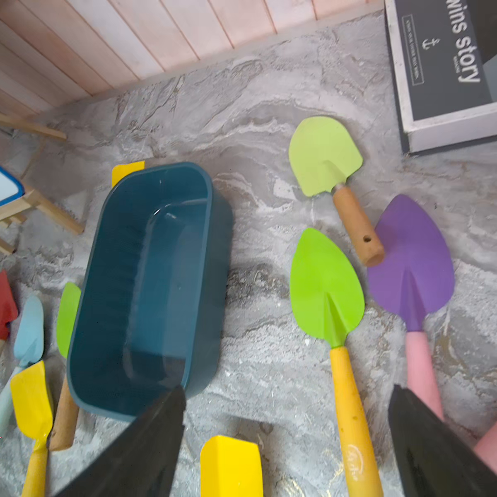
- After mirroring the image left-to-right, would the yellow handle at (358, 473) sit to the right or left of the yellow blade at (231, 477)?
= left
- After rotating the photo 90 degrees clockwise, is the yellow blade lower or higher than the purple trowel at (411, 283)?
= higher
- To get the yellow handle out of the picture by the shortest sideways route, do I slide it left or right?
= right
